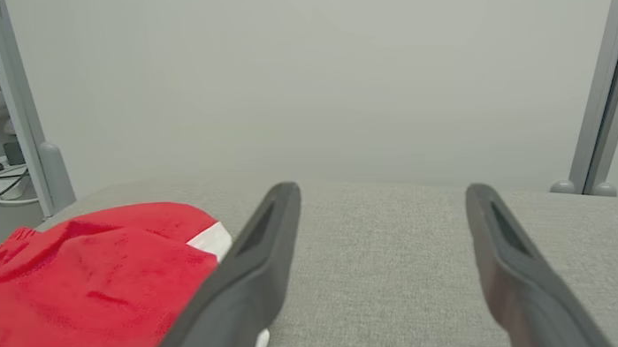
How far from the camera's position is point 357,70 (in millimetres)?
685

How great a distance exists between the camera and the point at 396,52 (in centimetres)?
65.5

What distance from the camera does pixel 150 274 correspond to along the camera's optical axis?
0.30 meters

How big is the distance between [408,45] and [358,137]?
0.581ft

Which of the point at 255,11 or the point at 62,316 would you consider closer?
the point at 62,316

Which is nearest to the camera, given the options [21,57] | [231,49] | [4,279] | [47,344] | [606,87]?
[47,344]

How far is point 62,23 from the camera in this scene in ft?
2.61

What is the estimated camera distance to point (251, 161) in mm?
818

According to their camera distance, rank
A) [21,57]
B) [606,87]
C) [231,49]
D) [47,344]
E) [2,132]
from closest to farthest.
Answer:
[47,344] → [606,87] → [231,49] → [21,57] → [2,132]

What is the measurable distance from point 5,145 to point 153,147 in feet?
2.67

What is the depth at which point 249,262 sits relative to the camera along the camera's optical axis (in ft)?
0.27

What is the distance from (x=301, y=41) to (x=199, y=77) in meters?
0.19

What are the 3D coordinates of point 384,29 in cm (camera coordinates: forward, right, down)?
(64.5, 11.3, -21.8)

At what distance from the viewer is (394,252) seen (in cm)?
33.3

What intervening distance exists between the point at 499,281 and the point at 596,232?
1.103 feet

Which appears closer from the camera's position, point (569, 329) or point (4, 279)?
point (569, 329)

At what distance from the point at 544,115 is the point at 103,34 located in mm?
734

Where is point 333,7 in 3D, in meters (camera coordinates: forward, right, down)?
(0.653, 0.037, -0.250)

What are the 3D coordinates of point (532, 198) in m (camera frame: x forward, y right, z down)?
(0.404, 0.225, 0.026)

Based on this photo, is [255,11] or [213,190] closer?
[213,190]

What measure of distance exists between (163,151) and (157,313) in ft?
2.05

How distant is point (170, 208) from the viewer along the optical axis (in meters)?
0.35

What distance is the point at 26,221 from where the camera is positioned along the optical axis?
1.16 m
